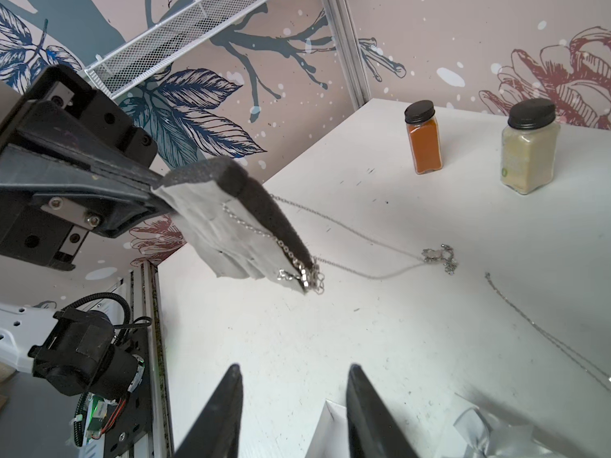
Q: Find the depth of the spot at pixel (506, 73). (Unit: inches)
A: It's roughly 19.3 in from the lens.
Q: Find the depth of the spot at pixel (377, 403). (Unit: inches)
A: It's roughly 3.1 in from the lens.
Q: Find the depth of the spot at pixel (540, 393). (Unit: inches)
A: It's roughly 10.0 in from the lens.
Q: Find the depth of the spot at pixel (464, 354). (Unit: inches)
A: It's roughly 11.6 in from the lens.
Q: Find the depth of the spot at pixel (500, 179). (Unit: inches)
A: It's roughly 16.1 in from the lens.
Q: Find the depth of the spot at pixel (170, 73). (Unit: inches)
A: It's roughly 22.5 in from the lens.
